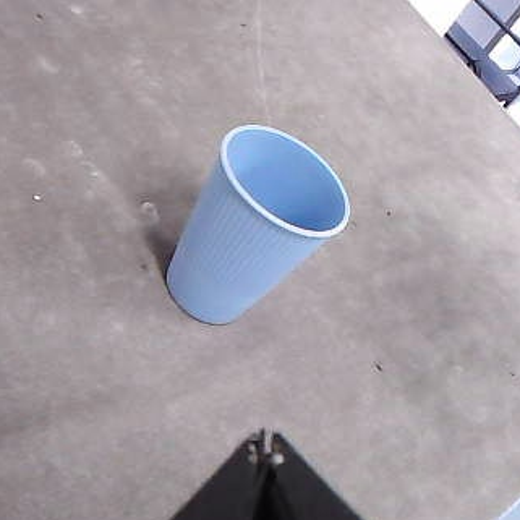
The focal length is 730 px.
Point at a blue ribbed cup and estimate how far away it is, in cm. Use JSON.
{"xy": [217, 268], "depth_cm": 41.9}
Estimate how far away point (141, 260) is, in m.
0.465
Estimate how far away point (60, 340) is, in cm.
39.9
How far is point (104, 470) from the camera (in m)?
0.368
